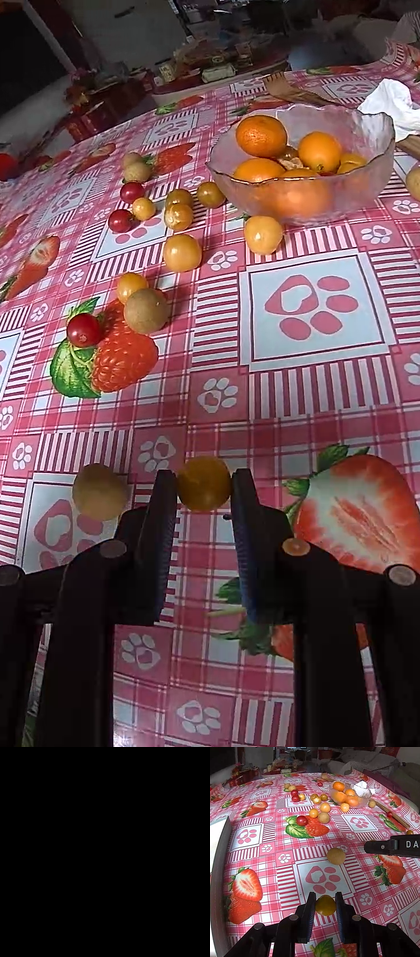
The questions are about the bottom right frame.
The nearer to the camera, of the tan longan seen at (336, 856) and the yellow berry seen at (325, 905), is the yellow berry.
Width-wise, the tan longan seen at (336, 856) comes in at 3 cm.
